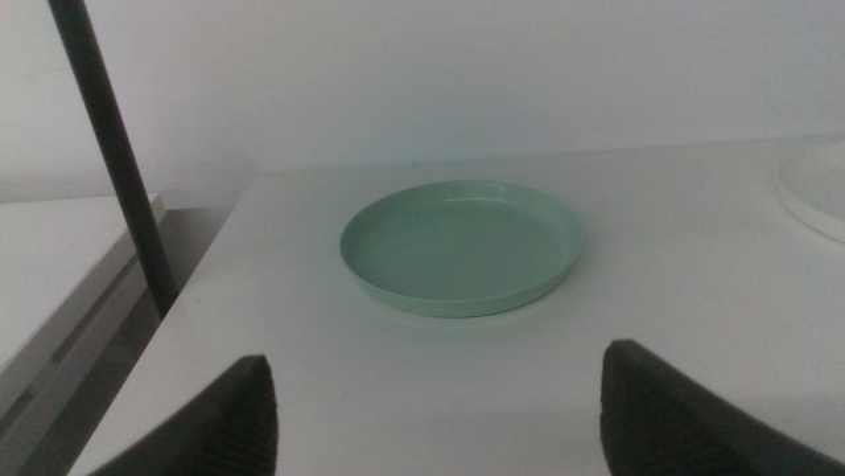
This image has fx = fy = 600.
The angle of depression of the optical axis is 29°.
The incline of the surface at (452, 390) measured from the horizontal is 0°.
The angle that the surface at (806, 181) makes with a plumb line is 89°.
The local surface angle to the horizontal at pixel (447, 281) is 0°.
